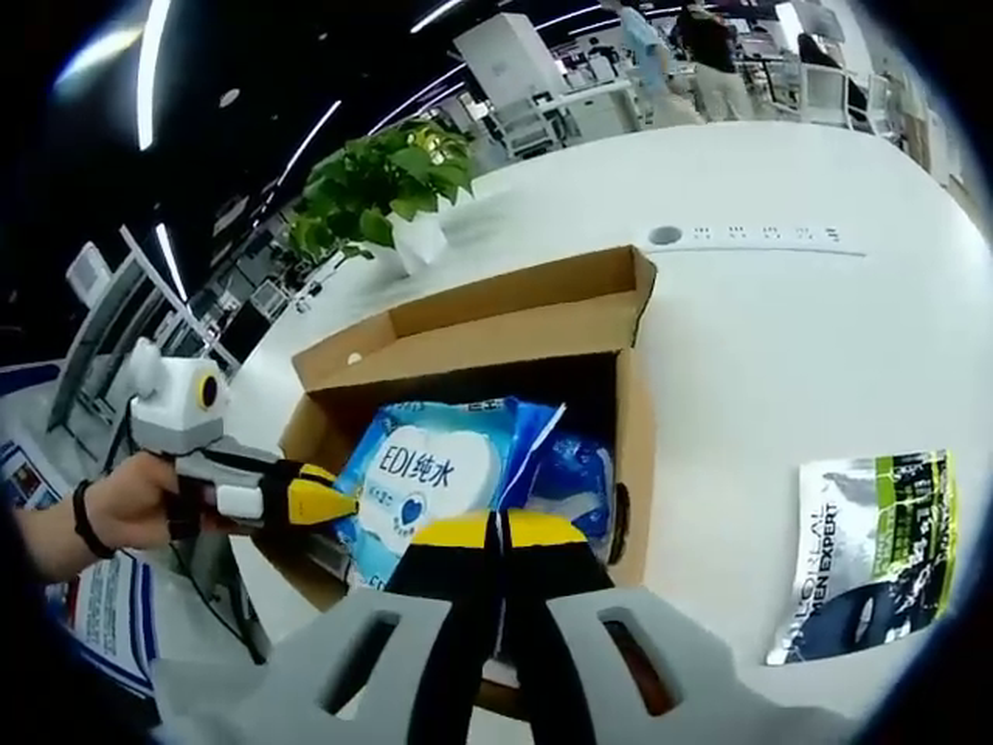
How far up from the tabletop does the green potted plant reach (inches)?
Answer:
9.9 in.
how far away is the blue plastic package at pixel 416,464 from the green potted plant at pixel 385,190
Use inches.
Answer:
18.5 in.
